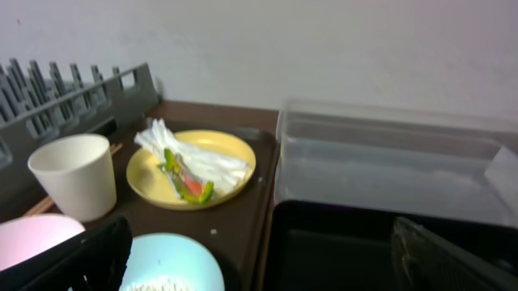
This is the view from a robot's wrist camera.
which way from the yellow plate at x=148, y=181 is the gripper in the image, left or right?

Right

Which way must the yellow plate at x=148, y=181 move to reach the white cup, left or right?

Left

